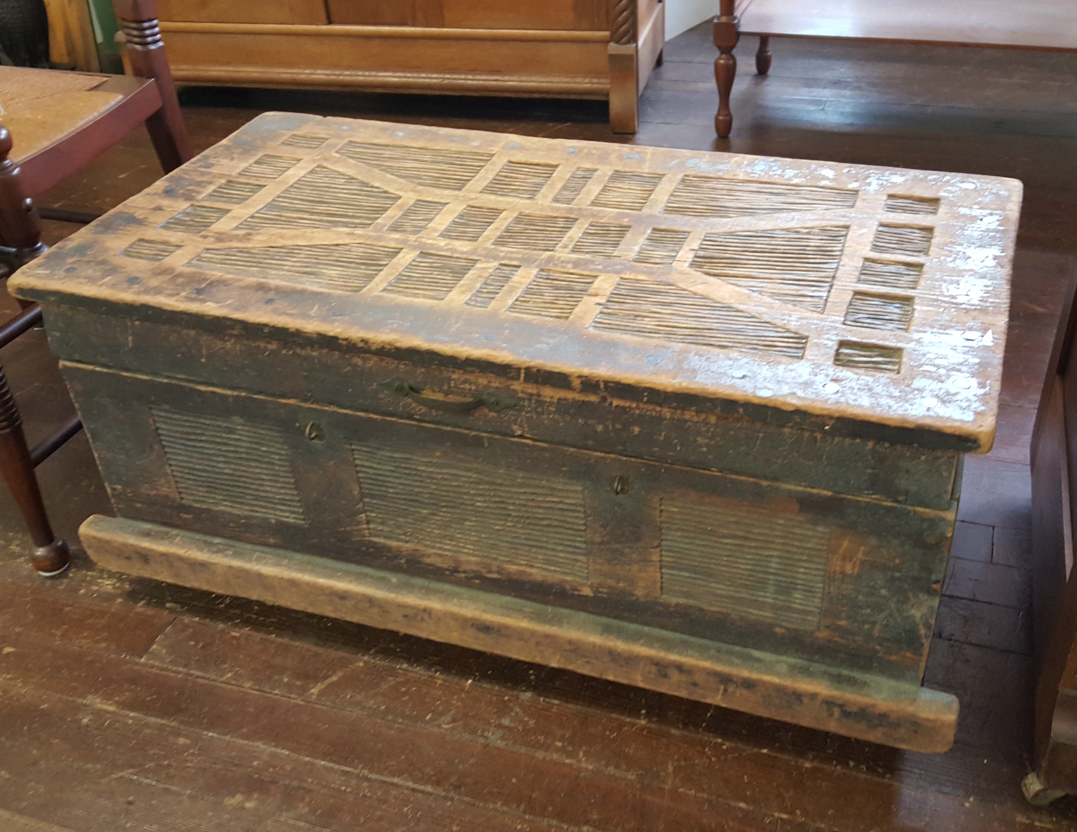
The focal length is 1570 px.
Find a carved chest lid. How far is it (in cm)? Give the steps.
Position in the image: (585, 264)
Endpoints: (19, 271), (1007, 301)
Span in the image = √((1007 − 19)² + (301 − 271)²) = 988 px
True span ≈ 102.0 cm
Distance = focal length × true span / span in the image = 1570 × 102.0 / 988 = 162.1 cm
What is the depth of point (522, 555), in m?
1.621
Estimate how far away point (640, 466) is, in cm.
150.4
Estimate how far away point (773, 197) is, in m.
1.723
